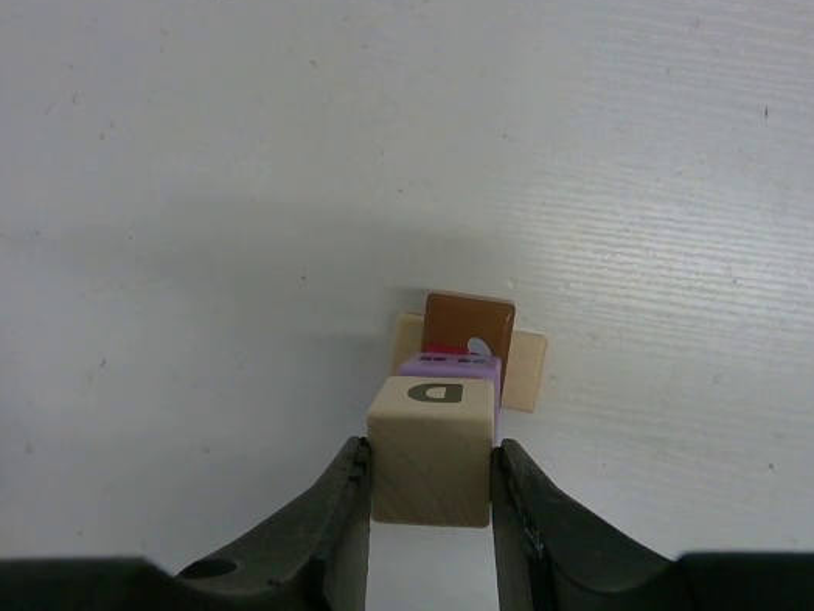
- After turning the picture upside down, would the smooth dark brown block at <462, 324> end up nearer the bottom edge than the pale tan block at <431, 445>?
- Yes
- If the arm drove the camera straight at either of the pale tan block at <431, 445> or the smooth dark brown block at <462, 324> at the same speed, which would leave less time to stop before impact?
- The pale tan block
